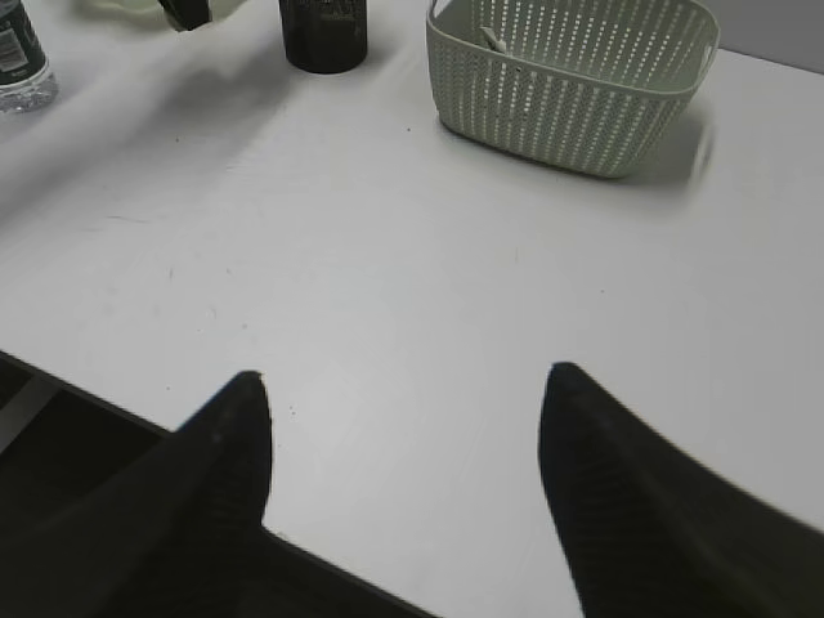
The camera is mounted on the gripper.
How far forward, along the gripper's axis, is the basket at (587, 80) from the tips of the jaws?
33.8 cm
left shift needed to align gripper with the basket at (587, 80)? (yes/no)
No
